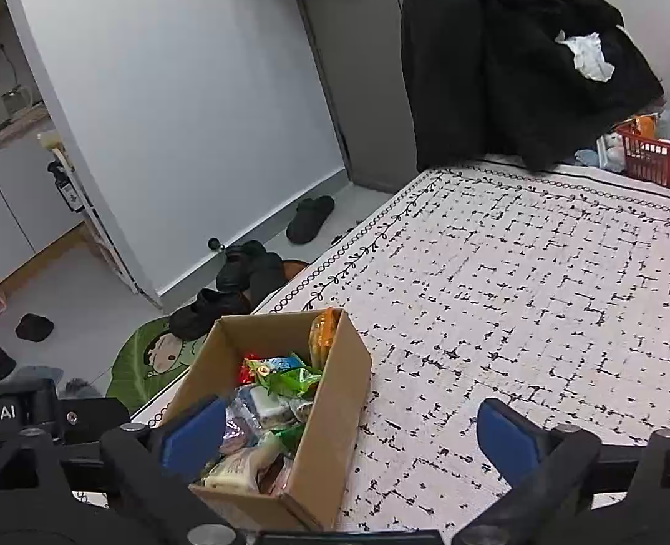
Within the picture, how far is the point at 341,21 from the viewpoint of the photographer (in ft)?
4.692

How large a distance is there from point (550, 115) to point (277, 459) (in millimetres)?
648

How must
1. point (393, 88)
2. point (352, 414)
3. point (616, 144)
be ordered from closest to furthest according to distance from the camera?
point (352, 414) < point (616, 144) < point (393, 88)

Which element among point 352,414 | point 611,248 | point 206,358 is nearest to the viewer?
point 352,414

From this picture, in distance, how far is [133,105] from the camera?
125.1 centimetres

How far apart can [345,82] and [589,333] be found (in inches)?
56.07

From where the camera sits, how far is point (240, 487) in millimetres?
339

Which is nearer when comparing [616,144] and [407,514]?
[407,514]

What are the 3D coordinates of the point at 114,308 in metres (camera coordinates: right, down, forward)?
(-0.841, 0.131, 1.632)

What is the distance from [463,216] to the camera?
65.0cm

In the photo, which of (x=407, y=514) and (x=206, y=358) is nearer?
(x=407, y=514)

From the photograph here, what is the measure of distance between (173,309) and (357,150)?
91.5 centimetres

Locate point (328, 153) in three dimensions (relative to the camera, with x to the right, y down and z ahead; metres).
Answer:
(-0.027, -0.472, 1.807)

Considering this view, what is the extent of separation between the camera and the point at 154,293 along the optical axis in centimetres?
149.2

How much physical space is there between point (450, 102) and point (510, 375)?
1.522 ft

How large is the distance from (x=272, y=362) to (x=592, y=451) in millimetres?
403

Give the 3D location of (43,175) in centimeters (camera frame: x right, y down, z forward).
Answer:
(-155.5, -53.0, 209.6)

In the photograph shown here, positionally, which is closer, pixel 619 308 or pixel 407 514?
pixel 407 514

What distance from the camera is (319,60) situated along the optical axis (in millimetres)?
1632

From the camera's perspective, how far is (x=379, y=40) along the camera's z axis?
4.511ft

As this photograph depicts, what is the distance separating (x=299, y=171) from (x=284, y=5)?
638mm

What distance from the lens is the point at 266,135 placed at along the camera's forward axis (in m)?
1.596

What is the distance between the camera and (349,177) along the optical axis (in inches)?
75.17
